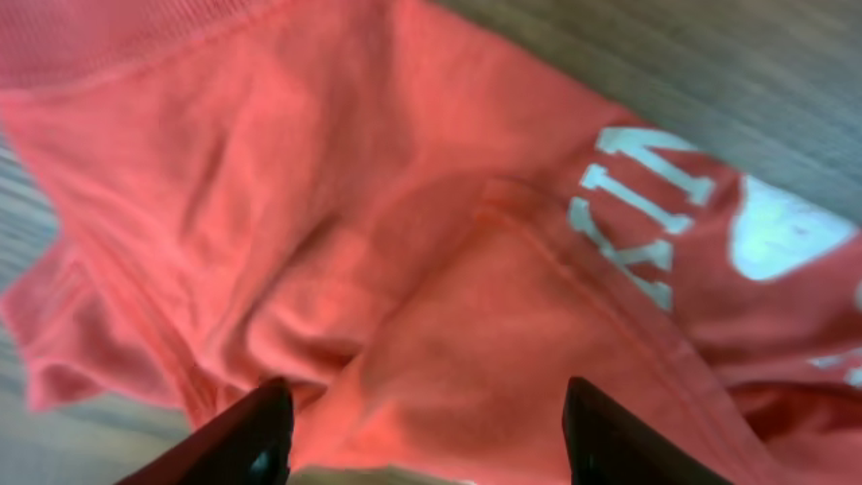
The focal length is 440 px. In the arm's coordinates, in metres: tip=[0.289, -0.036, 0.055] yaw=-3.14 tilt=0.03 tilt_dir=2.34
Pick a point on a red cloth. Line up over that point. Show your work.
Red cloth: at (379, 221)
Going straight down, the gripper lands at: (425, 251)
Offset right in the image ≈ -0.016 m
Offset up in the image ≈ 0.012 m
Image right, in the arm's axes = (cos(yaw), sin(yaw)) = (cos(-3.14), sin(-3.14)) = (-1.000, -0.002)
Image up, in the arm's axes = (-sin(yaw), cos(yaw)) = (0.002, -1.000)
Move = offset right × image right + offset up × image up = -0.016 × (-1.000, -0.002) + 0.012 × (0.002, -1.000) = (0.016, -0.012) m
Goal = tip + move = (0.289, -0.036) + (0.016, -0.012) = (0.305, -0.048) m
Distance to move = √(0.016² + (-0.012)²) = 0.02000 m
Lined up before moving (within 0.02 m)? 0.02000 ≥ 0.02, so no
